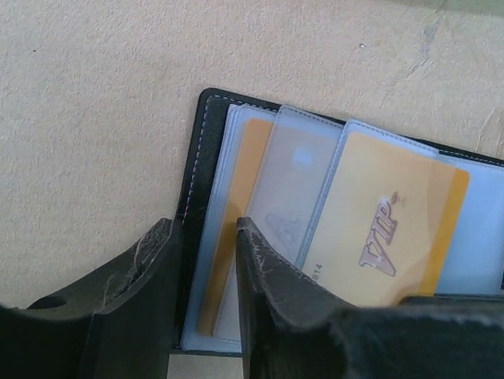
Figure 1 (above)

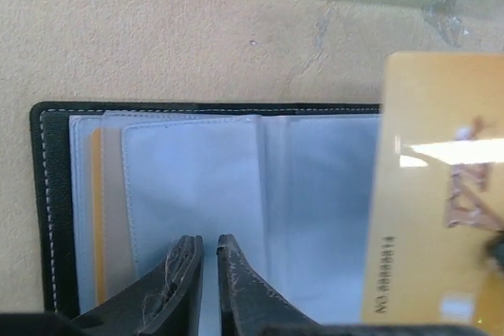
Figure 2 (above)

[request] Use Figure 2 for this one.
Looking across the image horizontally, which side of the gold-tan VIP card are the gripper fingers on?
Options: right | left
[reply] left
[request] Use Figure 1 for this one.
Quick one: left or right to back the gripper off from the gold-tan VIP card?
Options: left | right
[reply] left
